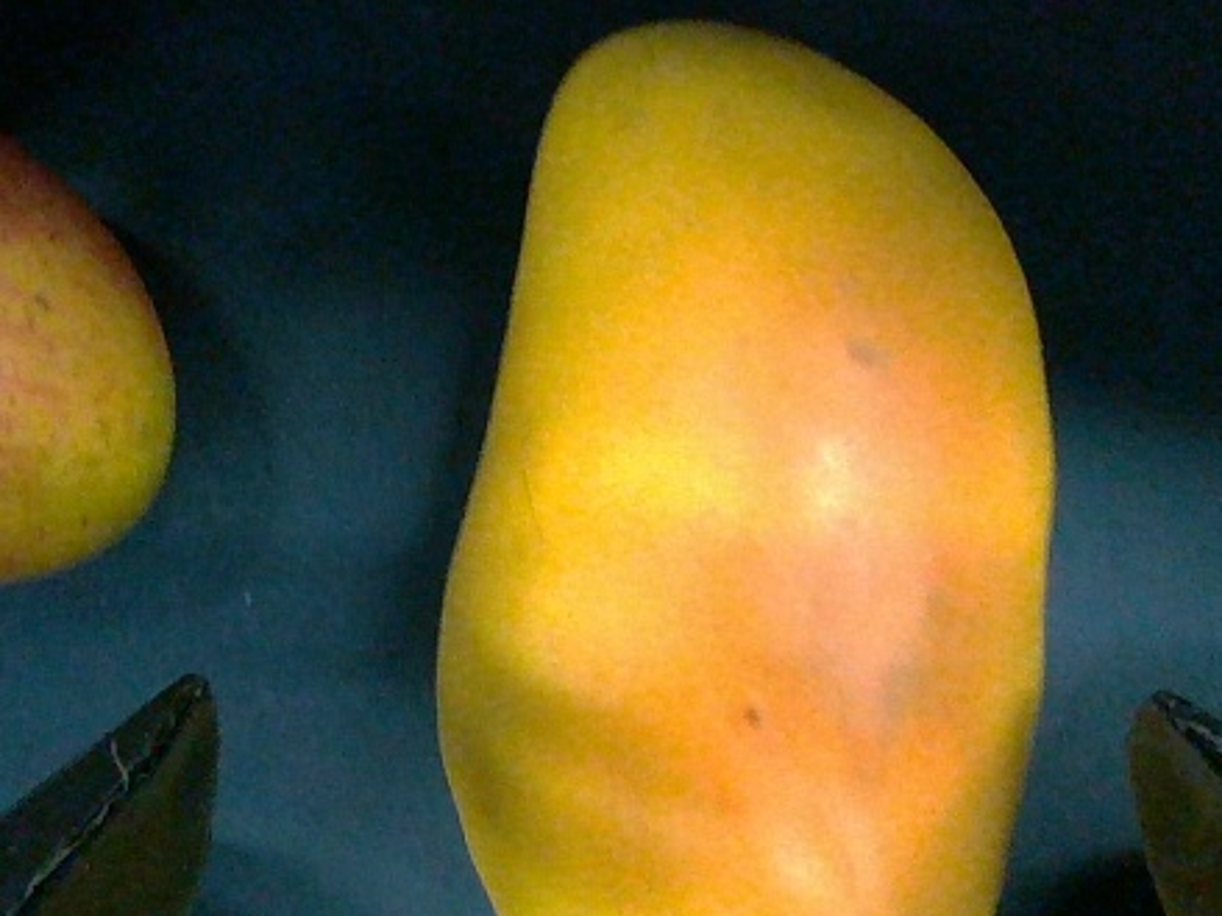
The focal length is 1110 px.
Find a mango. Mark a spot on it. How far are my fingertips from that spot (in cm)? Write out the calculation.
Where the fingertips would meet: pixel (666, 724), depth: about 10.0 cm
Mango: pixel (747, 494), depth: about 9.6 cm
Ahead = object depth - fingertip depth = 9.6 - 10.0 = -0.4 cm
Right of the fingertips: about 0.7 cm
Down from the fingertips: about -2.1 cm
Straight-line distance = sqrt(ahead^2 + right^2 + down^2) = sqrt((-0.4)^2 + 0.7^2 + (-2.1)^2) = 2.2 cm
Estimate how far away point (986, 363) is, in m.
0.103
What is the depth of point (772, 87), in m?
0.106
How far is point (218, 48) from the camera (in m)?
0.156
